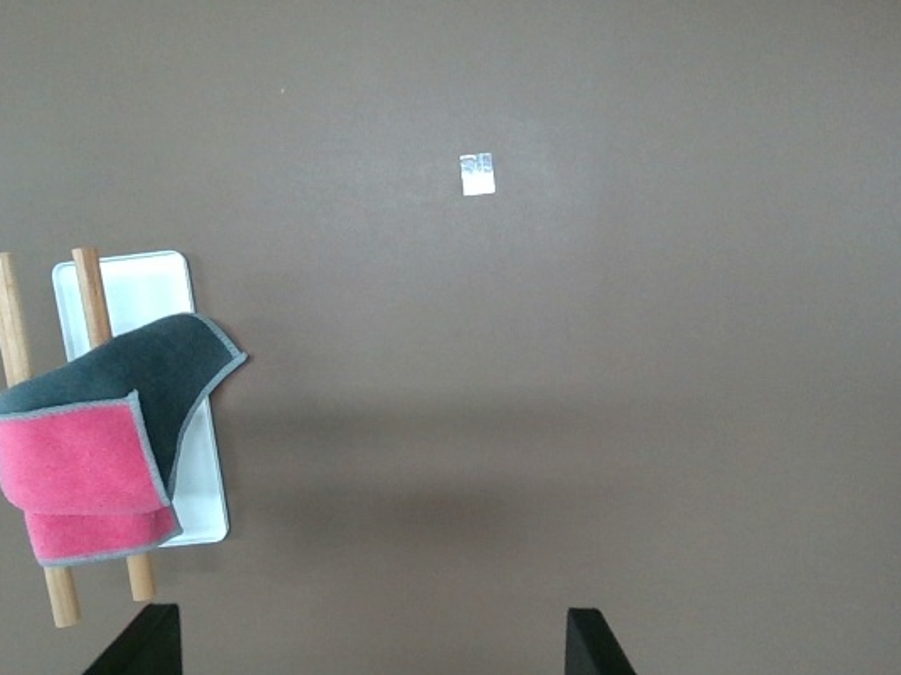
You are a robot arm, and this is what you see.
Q1. Figure out the distance from the fingertips to the white tray at pixel (149, 285). I need it in mm. Format: JSON
A1. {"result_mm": 423}

Q2. Is the cloth at pixel (81, 440) less than 200 mm away from the gripper tips or not? Format: JSON
A2. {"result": false}

